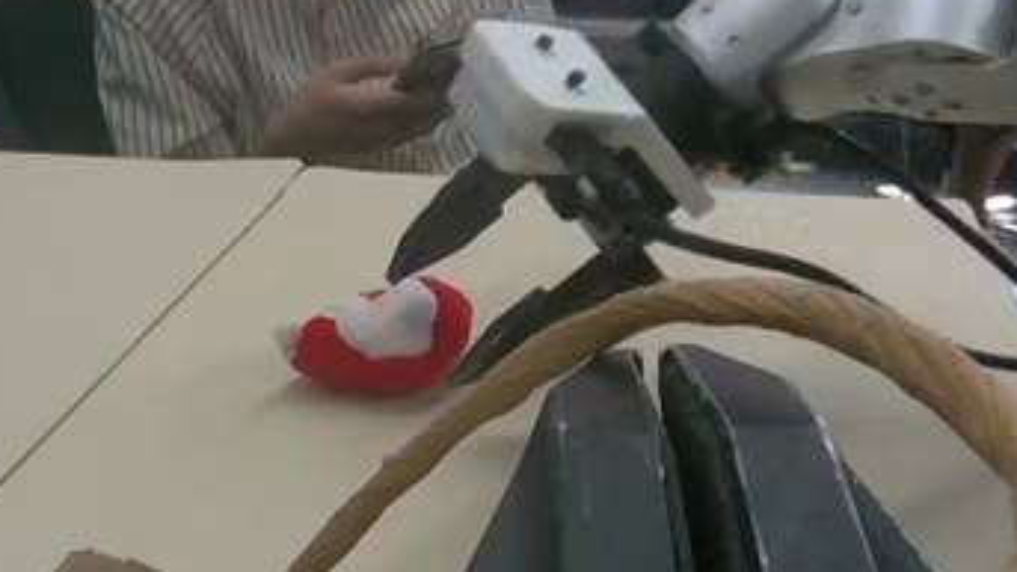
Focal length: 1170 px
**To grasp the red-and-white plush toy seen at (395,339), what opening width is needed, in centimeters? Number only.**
4.4

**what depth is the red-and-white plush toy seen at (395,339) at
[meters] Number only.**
0.483

